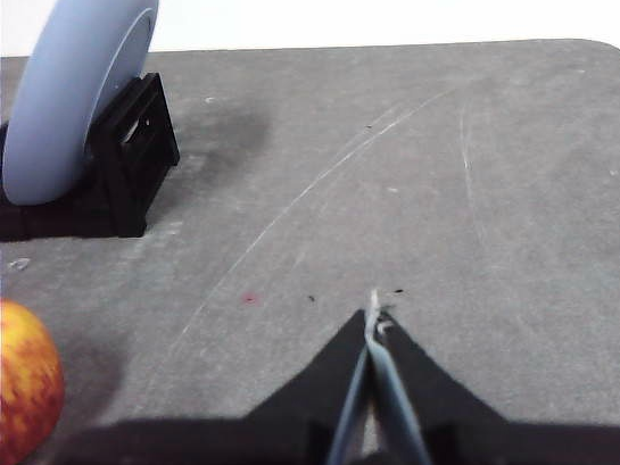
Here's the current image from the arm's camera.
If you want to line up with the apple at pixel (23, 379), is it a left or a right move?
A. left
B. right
A.
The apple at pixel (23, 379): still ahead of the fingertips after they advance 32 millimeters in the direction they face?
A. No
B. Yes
B.
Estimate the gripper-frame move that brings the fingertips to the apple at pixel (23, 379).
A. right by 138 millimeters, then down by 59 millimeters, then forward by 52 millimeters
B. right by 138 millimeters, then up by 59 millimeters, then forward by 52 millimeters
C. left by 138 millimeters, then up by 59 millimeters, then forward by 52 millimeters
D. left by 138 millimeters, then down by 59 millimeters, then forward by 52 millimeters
D.
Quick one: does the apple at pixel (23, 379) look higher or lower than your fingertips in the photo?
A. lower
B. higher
A.
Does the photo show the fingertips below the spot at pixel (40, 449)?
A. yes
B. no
B.
